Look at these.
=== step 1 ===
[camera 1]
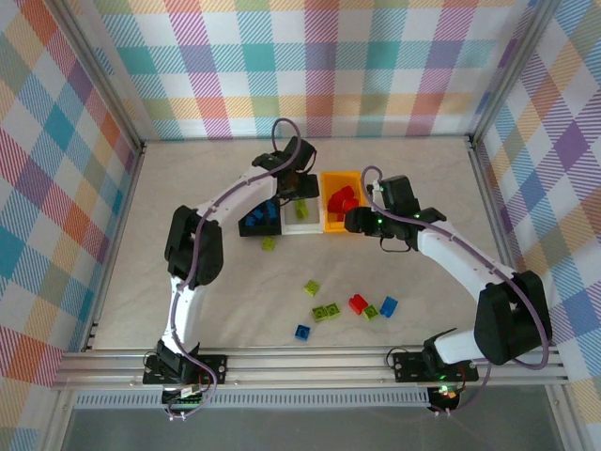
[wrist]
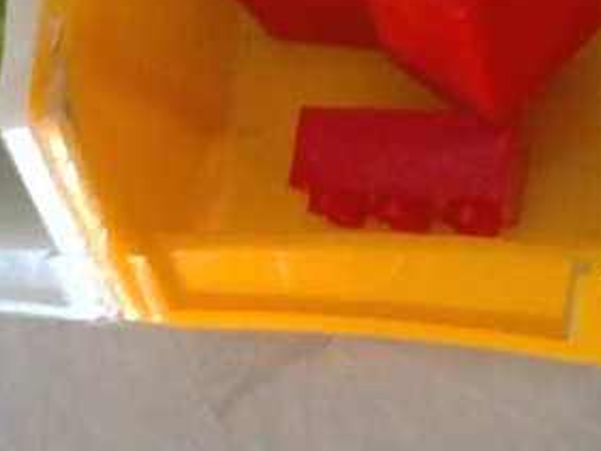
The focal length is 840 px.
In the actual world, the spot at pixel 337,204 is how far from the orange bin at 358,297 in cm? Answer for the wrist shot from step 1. 2.6
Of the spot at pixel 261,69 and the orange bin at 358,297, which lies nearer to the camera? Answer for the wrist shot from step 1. orange bin at 358,297
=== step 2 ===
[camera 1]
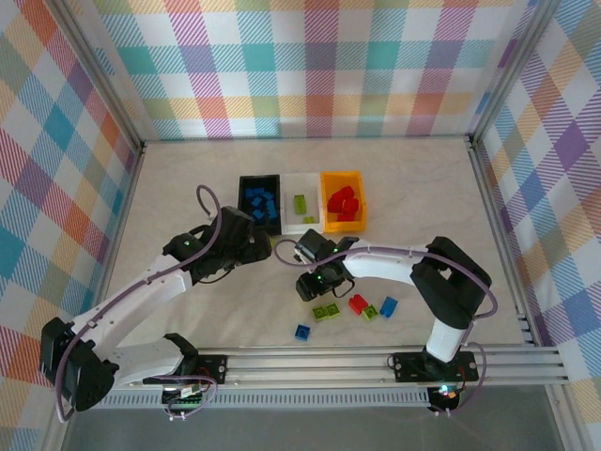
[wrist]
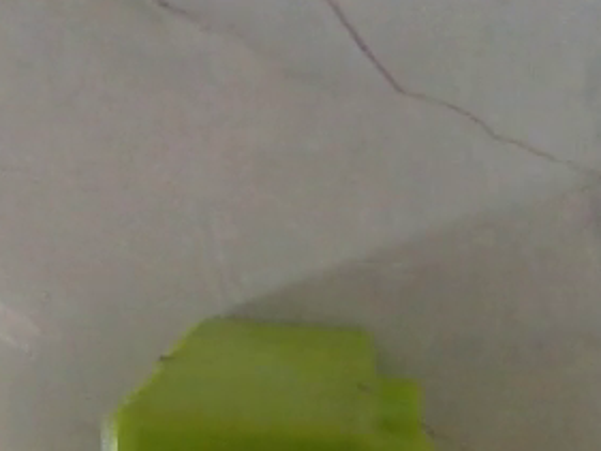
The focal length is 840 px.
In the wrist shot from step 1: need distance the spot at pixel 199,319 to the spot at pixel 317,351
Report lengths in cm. 4.0
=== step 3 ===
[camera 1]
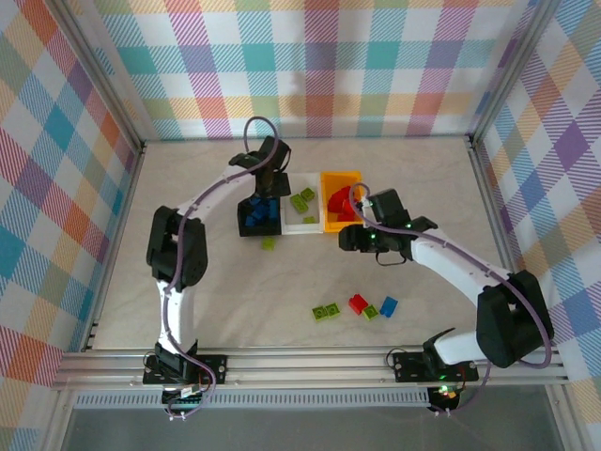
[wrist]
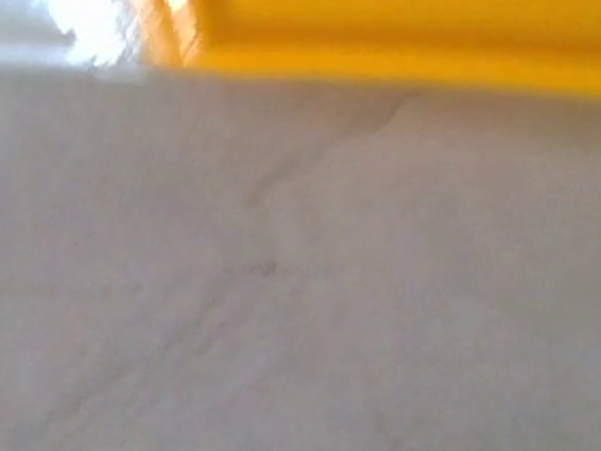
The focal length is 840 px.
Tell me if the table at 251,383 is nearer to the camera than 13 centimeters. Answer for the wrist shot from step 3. No.
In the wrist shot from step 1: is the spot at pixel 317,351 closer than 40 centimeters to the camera Yes.
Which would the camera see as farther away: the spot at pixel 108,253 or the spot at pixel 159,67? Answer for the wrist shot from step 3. spot at pixel 108,253
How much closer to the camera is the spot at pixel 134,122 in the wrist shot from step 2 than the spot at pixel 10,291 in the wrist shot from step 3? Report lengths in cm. 13.1
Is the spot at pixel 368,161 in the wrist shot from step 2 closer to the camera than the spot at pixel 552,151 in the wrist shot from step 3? Yes.
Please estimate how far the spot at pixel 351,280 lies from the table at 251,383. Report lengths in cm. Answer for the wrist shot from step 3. 3.4
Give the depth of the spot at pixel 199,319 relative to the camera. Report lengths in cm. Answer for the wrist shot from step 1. 20.0
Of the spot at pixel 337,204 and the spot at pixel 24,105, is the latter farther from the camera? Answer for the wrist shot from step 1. No.
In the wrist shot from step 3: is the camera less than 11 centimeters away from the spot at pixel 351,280 No.
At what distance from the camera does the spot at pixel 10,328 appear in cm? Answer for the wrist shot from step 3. 21.8
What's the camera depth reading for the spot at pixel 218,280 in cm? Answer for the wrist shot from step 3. 20.0
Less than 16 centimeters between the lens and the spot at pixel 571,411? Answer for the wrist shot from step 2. Yes.
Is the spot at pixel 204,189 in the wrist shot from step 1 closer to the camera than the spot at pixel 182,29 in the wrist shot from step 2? No.
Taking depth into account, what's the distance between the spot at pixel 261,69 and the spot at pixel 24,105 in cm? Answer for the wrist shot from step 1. 8.4
